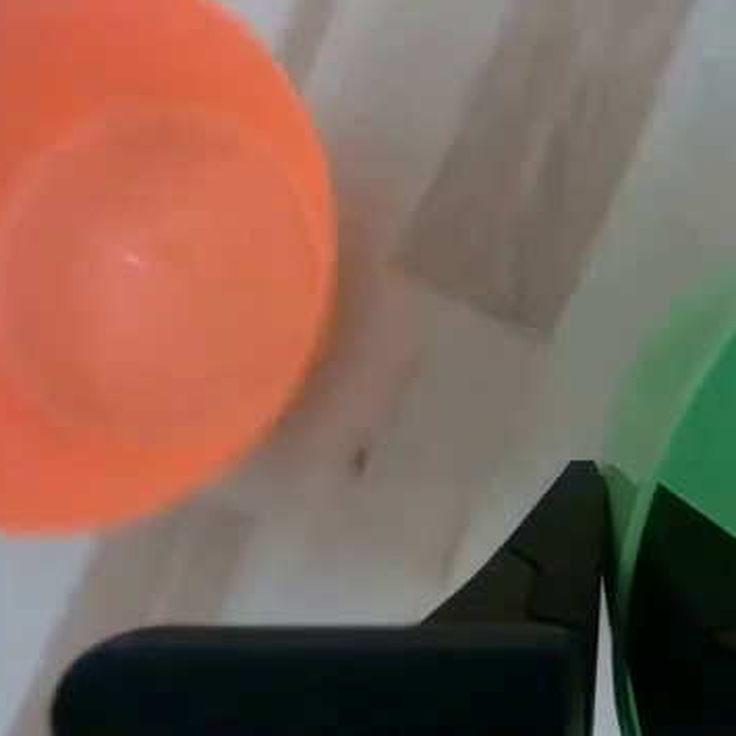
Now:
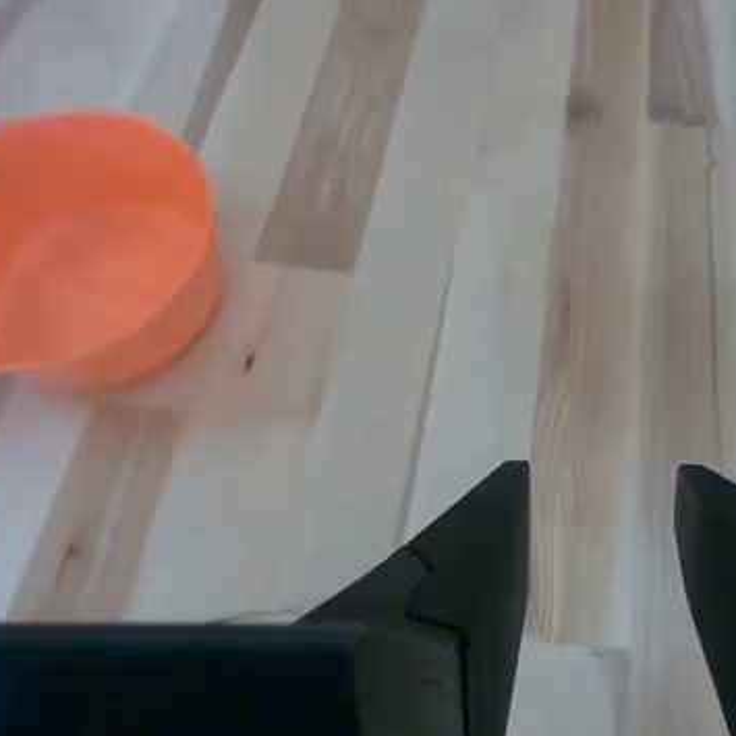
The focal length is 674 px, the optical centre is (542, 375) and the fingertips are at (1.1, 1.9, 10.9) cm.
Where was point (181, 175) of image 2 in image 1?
[271, 96]
